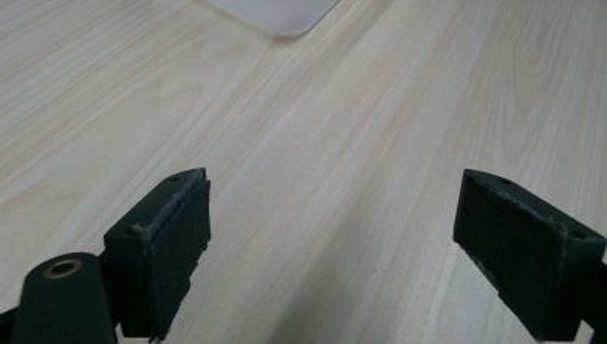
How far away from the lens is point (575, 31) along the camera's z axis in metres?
0.256

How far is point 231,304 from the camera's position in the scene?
0.440 ft

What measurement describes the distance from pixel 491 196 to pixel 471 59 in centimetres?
18.0

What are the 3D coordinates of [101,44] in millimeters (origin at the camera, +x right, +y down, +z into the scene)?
(-118, -74, 194)

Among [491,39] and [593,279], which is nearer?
[593,279]

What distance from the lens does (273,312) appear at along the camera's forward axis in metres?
0.135

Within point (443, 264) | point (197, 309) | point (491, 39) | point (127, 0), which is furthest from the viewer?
point (491, 39)

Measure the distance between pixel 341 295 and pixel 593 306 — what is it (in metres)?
0.091

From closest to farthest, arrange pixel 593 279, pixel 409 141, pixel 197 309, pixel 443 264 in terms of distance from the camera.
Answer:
1. pixel 593 279
2. pixel 197 309
3. pixel 443 264
4. pixel 409 141

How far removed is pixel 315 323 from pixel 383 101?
0.416ft

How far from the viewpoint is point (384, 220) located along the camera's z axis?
16.0 cm

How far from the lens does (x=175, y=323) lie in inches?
5.07

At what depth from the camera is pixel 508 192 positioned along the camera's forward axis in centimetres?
7.8

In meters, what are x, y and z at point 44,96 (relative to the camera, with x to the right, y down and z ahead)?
(-0.134, -0.039, 0.172)

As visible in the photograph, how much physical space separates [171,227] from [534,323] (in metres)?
0.078

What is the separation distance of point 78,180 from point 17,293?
0.162 ft

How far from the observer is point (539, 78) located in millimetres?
224

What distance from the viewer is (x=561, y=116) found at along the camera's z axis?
20.8 cm

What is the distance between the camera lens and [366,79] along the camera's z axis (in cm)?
20.4

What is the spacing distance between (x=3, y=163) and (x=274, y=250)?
130 mm

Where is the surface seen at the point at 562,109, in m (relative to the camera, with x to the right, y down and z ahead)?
(0.166, -0.040, 0.212)

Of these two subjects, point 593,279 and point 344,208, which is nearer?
point 593,279

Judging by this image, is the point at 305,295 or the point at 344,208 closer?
the point at 305,295
